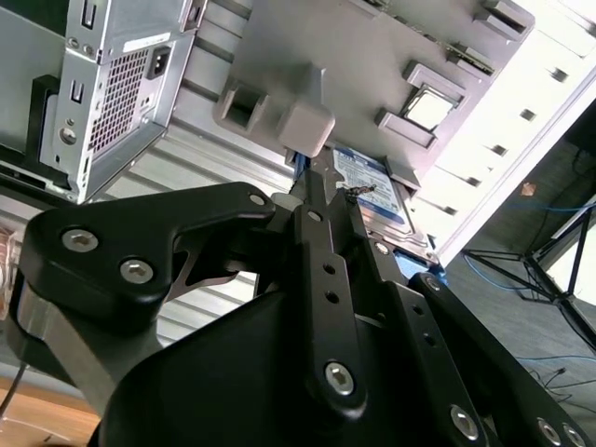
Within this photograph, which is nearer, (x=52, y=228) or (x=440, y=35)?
(x=52, y=228)

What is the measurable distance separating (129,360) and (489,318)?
179.2cm

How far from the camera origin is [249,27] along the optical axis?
12.38 inches

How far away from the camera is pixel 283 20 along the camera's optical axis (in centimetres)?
31.0

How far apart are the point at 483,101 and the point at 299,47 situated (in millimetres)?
178

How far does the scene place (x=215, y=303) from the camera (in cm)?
49.1

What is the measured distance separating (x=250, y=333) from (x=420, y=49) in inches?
12.53

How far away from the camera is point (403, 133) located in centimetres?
34.8

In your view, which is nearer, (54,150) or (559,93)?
(54,150)

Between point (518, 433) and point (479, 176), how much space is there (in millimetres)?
352

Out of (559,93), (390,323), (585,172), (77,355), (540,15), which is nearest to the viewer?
(77,355)

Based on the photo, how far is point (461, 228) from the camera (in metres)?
0.42

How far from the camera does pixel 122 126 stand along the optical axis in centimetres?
28.7

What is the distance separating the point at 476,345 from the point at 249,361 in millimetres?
63

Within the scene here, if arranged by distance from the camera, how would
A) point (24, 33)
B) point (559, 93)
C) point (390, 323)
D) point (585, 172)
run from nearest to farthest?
point (390, 323) < point (24, 33) < point (559, 93) < point (585, 172)

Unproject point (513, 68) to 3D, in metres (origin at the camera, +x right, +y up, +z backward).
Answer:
(0.194, 0.137, -0.327)

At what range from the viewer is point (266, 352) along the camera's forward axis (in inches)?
2.76

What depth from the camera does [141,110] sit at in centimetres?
31.1

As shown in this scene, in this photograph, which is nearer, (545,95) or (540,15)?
(540,15)

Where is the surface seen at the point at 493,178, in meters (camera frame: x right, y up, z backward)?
(0.206, 0.045, -0.384)

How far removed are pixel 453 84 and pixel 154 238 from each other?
1.042 ft

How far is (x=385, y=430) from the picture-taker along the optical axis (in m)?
0.07

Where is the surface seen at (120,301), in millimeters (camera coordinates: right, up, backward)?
(-31, -14, -65)
